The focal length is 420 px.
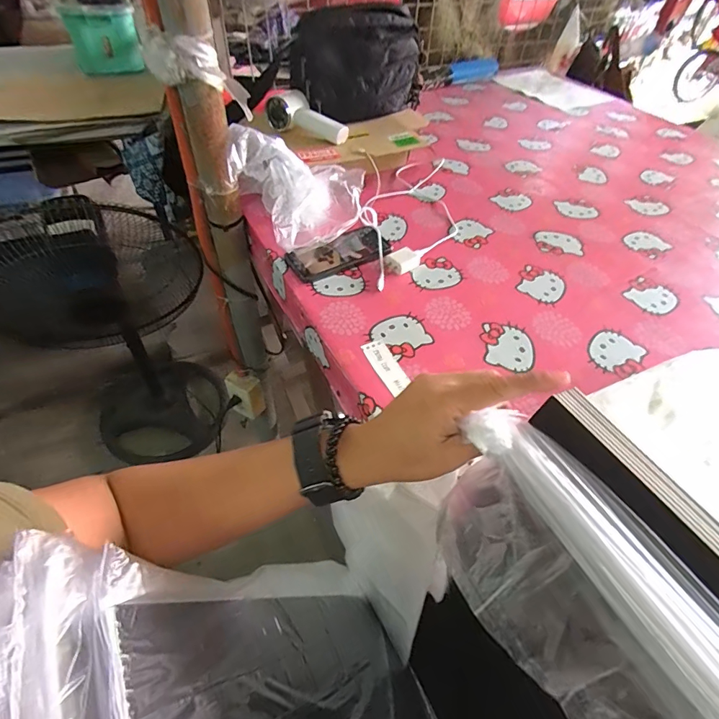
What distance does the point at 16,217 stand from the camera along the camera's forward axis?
1524 mm

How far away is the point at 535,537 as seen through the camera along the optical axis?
0.843 ft

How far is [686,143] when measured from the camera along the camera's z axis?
1034mm

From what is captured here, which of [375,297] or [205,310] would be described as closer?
[375,297]

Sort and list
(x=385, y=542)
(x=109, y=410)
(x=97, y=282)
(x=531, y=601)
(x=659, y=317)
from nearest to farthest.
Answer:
(x=531, y=601)
(x=385, y=542)
(x=659, y=317)
(x=97, y=282)
(x=109, y=410)

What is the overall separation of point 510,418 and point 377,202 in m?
0.612

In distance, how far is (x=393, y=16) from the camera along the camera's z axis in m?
0.759

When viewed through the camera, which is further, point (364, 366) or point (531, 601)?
point (364, 366)

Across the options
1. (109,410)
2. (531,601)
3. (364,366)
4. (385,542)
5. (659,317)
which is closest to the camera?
(531,601)

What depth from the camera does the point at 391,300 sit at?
61.6 cm

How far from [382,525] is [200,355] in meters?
1.409

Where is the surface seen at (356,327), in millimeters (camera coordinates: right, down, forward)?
(-4, -44, 580)

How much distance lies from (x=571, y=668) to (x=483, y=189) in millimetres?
818

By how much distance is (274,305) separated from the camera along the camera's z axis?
1375 millimetres

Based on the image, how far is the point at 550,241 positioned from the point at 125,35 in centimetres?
163.7

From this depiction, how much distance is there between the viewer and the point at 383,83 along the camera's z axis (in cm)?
81.0

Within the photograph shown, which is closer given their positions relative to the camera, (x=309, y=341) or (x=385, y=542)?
(x=385, y=542)

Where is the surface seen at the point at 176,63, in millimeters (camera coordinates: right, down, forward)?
(-228, -369, 521)

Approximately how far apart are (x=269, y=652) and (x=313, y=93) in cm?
85.5

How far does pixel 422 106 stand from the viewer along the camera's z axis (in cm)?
115.3

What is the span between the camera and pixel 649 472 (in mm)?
242

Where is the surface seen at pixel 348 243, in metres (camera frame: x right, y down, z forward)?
(-0.019, -0.196, 0.704)

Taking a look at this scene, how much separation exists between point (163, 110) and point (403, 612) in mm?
1438
